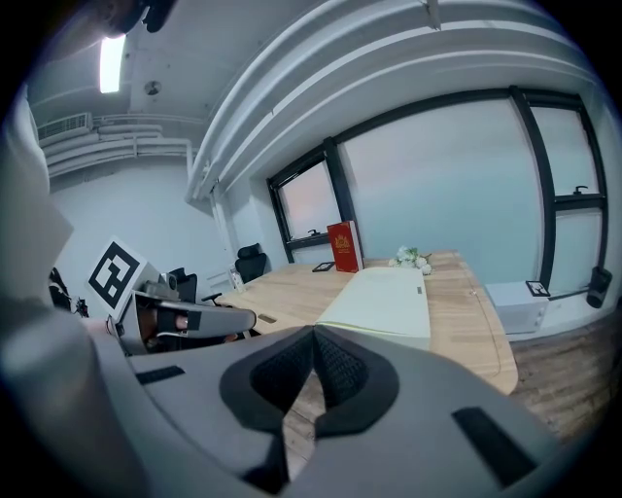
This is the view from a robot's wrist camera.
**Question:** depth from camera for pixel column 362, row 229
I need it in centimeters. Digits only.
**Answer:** 130.6

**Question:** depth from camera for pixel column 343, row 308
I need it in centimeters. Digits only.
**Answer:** 36.0

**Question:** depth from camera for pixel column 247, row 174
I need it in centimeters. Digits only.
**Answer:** 155.1

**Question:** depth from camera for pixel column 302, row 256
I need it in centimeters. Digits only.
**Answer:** 184.2

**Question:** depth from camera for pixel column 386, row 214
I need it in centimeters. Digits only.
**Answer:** 113.7

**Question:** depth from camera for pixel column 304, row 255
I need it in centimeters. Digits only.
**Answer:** 181.6

